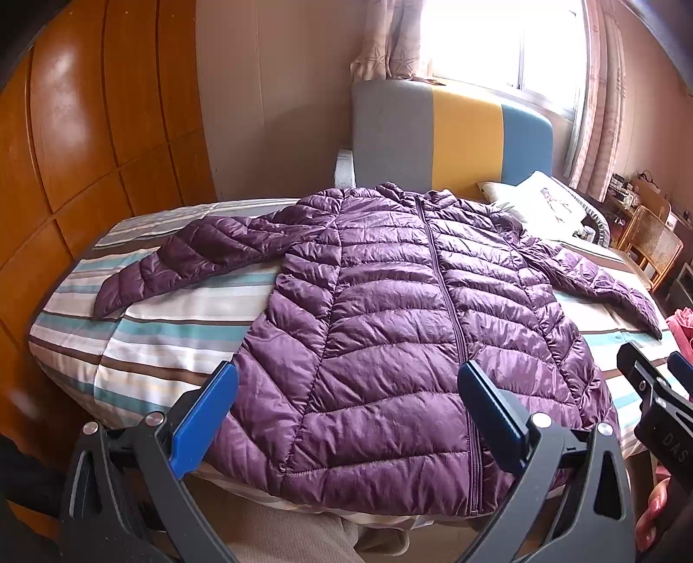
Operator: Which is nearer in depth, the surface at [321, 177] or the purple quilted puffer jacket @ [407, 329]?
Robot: The purple quilted puffer jacket @ [407, 329].
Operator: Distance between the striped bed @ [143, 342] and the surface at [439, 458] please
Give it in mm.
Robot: ~362 mm.
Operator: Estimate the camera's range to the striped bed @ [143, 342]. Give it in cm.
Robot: ~27.8 cm.
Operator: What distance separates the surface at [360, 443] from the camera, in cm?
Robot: ~16.7 cm.
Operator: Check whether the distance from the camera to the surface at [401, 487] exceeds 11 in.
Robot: Nope.
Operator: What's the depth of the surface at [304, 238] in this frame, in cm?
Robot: ~37.5 cm.
